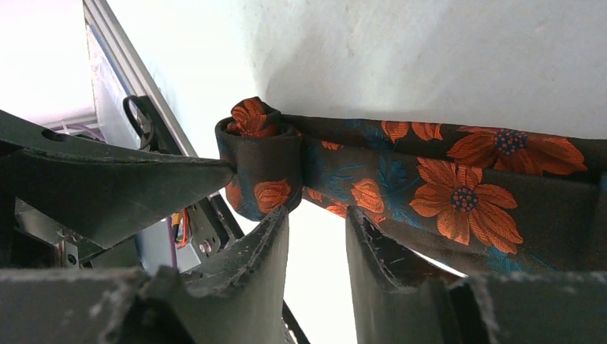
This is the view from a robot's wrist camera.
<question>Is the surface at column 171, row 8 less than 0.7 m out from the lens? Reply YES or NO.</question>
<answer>YES</answer>
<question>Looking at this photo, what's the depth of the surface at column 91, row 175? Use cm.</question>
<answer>That's 14.9 cm.</answer>
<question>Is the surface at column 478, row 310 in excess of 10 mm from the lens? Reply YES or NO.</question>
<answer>YES</answer>
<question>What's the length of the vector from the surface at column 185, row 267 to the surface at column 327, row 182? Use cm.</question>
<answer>About 32.9 cm.</answer>
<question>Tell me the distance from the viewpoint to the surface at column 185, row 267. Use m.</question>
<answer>It's about 0.441 m away.</answer>
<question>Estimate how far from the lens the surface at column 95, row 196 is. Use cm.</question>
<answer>Looks like 15.7 cm.</answer>
